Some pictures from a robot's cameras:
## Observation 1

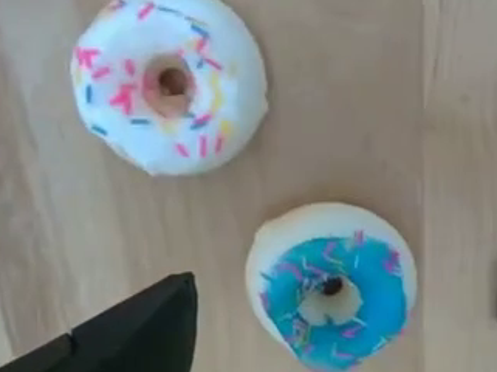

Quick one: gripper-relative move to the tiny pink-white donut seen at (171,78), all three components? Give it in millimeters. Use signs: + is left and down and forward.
+46, -39, +39
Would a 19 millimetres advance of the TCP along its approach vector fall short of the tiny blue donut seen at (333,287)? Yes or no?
Yes
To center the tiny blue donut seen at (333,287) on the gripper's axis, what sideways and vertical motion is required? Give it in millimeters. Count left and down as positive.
+2, +21
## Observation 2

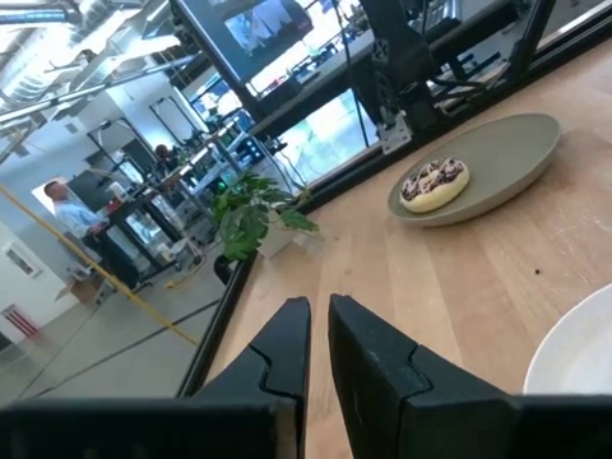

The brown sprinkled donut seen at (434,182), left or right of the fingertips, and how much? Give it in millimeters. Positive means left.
-165
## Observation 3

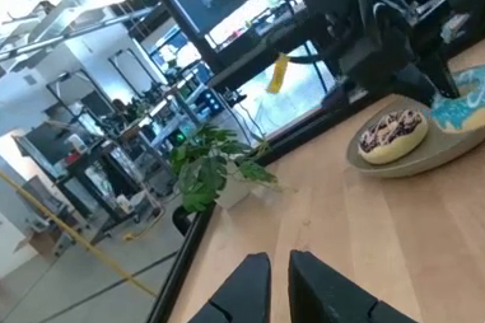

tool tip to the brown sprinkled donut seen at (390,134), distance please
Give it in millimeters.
397
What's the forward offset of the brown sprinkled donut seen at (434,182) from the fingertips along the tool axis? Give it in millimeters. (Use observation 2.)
356
